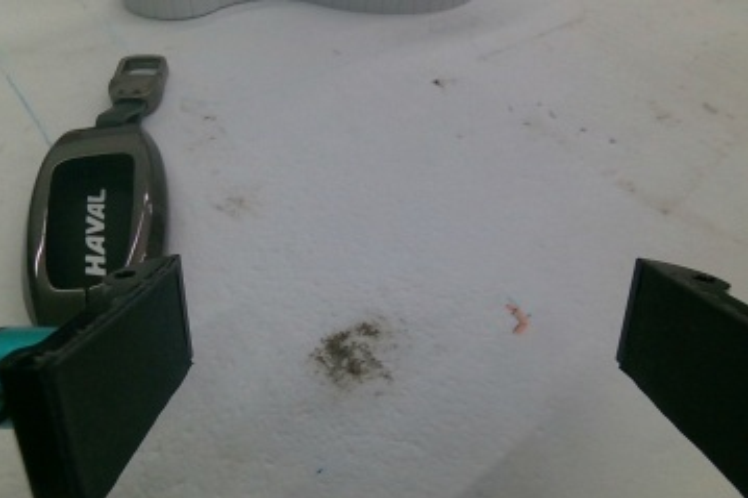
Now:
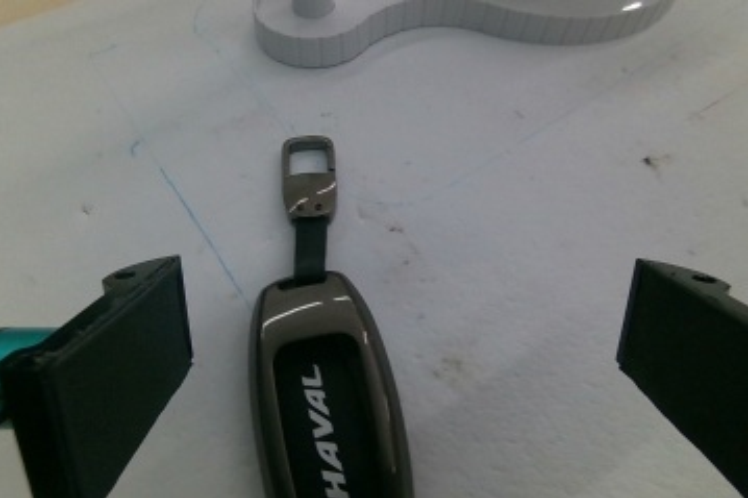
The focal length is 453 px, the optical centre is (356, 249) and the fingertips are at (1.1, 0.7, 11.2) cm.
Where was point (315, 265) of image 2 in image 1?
[118, 120]
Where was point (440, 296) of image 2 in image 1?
[237, 159]
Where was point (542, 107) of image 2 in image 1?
[357, 49]
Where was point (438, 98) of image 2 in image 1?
[271, 42]
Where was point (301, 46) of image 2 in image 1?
[154, 1]
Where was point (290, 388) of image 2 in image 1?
[75, 203]
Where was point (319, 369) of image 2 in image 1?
[105, 191]
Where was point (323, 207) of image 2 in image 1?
[141, 92]
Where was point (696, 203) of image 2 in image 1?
[471, 107]
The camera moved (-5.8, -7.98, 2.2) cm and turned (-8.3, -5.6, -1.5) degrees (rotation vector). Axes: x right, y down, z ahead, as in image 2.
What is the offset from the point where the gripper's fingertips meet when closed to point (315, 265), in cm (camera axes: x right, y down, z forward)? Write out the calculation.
Same point in image 1: (118, 120)
Lens distortion: small
Corrected for the turn = (118, 120) rotated by (8.3, 5.6, 1.5) degrees = (165, 47)
Parallax in y = 47 - 265 = -218 px
Pixels from centre = 47 - 249 = -202 px
Depth = (focal length * move down - pixels from centre * move ahead) / parallax = (453 * (-7.98) - (-202) * 2.2) / (-218) = (-3614.94 - (-444.4)) / (-218) = -3170.54 / (-218) = 14.5 cm
Right of the camera = (x - centre x) * depth / focal length = (315 - 356) * 14.5 / 453 = -1.3 cm
Down from the camera = (y - centre y) * depth / focal length = (265 - 249) * 14.5 / 453 = 0.5 cm
From the fingertips = (right, down, depth) - fingertips = (-1.3, 0.5, 14.5) - (1.1, 0.7, 11.2) = (-2.4, -0.2, 3.3) cm
Would the fingertips close on that exact spot? no
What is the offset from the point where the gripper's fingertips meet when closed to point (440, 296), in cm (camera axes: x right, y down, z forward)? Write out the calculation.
Same point in image 1: (237, 159)
Lens distortion: small
Corrected for the turn = (237, 159) rotated by (8.3, 5.6, 1.5) degrees = (283, 88)
Parallax in y = 88 - 296 = -208 px
Pixels from centre = 88 - 249 = -161 px
Depth = (focal length * move down - pixels from centre * move ahead) / parallax = (453 * (-7.98) - (-161) * 2.2) / (-208) = (-3614.94 - (-354.2)) / (-208) = -3260.74 / (-208) = 15.7 cm
Right of the camera = (x - centre x) * depth / focal length = (440 - 356) * 15.7 / 453 = 2.9 cm
Down from the camera = (y - centre y) * depth / focal length = (296 - 249) * 15.7 / 453 = 1.6 cm
From the fingertips = (right, down, depth) - fingertips = (2.9, 1.6, 15.7) - (1.1, 0.7, 11.2) = (1.8, 0.9, 4.5) cm
Would the fingertips close on that exact spot? no
